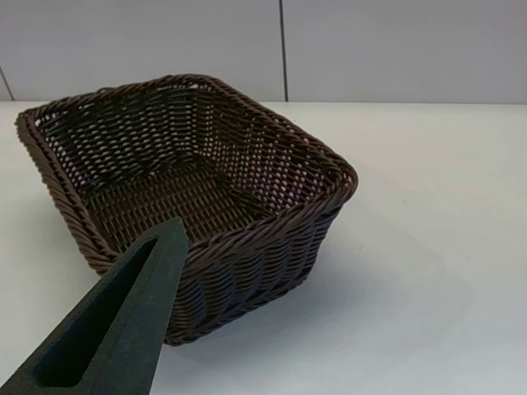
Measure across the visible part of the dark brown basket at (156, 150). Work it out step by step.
Actual size ≈ 20.3 cm
Opposite edges: (78, 243), (296, 126)
Size in the image = sqrt((296 - 78)^2 + (243 - 126)^2) = 247 px
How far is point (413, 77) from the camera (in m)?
0.691
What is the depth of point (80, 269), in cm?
44.3
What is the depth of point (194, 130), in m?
0.548
